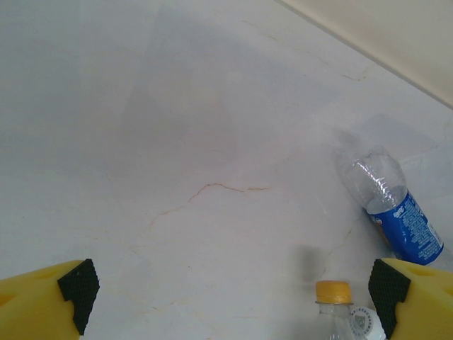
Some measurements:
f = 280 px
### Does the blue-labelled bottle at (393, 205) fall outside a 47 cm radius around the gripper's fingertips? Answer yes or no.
no

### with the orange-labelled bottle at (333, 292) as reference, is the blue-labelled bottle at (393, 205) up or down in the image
up

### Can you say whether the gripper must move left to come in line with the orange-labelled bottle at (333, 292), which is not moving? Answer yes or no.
no

